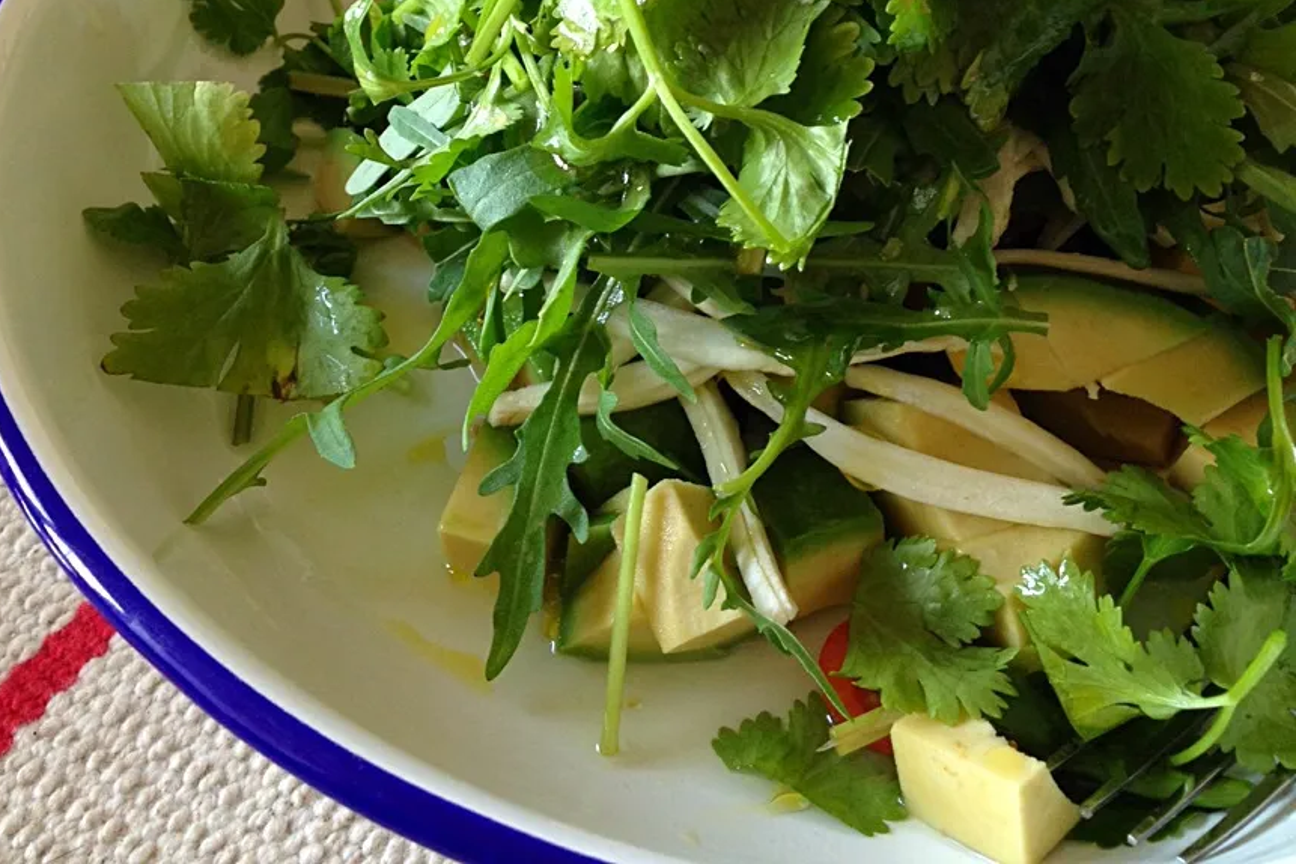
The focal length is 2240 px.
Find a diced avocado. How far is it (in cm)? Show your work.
Position in the image: (1090, 330)
Opposite edges: (952, 351), (1207, 321)
Span in the image = √((1207 − 952)² + (351 − 321)²) = 257 px
Actual span ≈ 3.4 cm
Depth = focal length × actual span ÷ span in the image = 2240 × 3.4 ÷ 257 = 29.6 cm
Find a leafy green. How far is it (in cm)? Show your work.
Position in the image: (250, 325)
Opposite edges: (118, 334), (380, 328)
Span in the image = √((380 − 118)² + (334 − 328)²) = 262 px
Actual span ≈ 3.5 cm
Depth = focal length × actual span ÷ span in the image = 2240 × 3.5 ÷ 262 = 29.9 cm
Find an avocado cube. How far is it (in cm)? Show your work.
Position in the image: (676, 572)
Opposite edges: (663, 482), (694, 651)
Span in the image = √((694 − 663)² + (651 − 482)²) = 172 px
Actual span ≈ 2.2 cm
Depth = focal length × actual span ÷ span in the image = 2240 × 2.2 ÷ 172 = 28.7 cm
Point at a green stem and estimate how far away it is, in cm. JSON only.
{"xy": [673, 101], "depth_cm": 26.9}
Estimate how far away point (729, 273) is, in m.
0.28
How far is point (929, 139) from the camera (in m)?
0.28
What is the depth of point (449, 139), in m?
0.30
